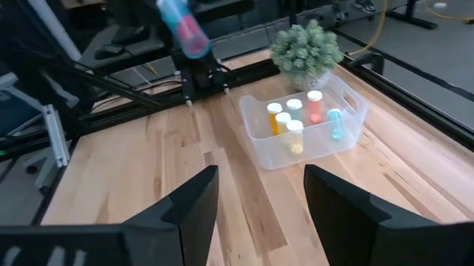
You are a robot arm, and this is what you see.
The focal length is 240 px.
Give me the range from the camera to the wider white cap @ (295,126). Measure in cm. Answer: 39.6
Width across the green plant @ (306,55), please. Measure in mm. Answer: 140
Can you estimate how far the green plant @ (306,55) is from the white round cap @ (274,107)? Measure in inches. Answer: 5.6
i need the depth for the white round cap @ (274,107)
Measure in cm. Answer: 44.6
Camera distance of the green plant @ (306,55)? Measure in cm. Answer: 49.1
